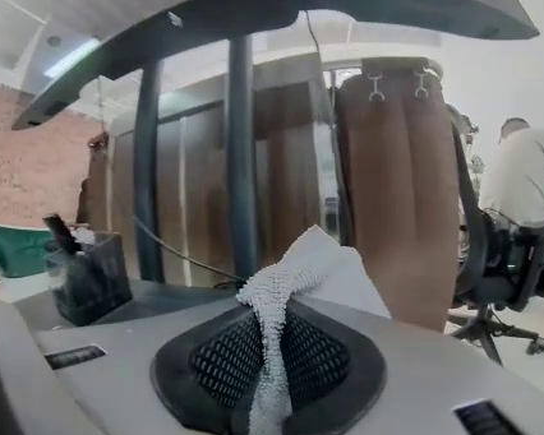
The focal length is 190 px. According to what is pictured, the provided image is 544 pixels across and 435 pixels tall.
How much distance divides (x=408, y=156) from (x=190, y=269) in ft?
2.02

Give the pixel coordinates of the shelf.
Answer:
(144,301)

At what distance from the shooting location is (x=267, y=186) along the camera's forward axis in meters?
0.41

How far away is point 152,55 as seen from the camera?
21.9cm

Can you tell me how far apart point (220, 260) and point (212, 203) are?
148 mm

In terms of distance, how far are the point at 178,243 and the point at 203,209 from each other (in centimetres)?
13.7

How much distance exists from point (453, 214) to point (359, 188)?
0.24 meters

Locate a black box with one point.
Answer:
[84,277]

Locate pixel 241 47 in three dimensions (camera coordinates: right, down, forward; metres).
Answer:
(-0.058, -0.312, 0.274)

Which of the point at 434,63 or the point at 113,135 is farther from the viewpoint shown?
the point at 113,135

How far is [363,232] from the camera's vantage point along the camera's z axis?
401mm

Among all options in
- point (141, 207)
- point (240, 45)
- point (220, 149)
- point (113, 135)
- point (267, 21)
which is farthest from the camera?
point (113, 135)

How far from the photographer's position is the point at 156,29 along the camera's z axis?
169 mm

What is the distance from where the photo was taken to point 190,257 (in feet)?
1.67

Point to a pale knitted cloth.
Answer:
[281, 306]

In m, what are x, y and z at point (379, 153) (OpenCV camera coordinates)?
(0.233, -0.133, 0.365)

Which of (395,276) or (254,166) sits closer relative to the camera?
(254,166)

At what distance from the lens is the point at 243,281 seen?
0.31 metres

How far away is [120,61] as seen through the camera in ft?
0.69

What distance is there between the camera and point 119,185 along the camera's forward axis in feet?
1.90
